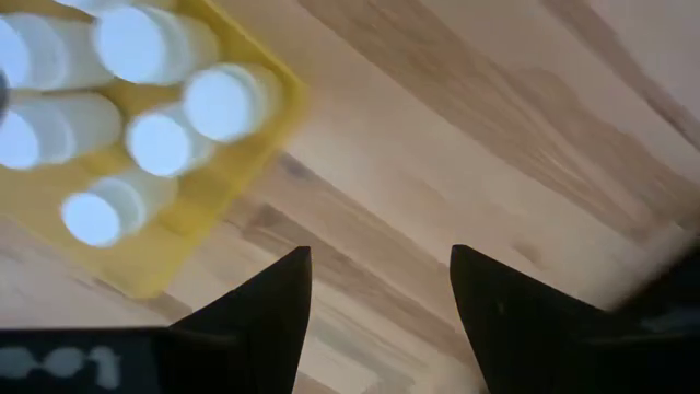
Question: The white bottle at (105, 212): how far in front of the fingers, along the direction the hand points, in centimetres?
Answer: 9.7cm

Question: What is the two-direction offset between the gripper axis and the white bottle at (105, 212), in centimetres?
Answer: Left: 15.7cm and down: 2.3cm

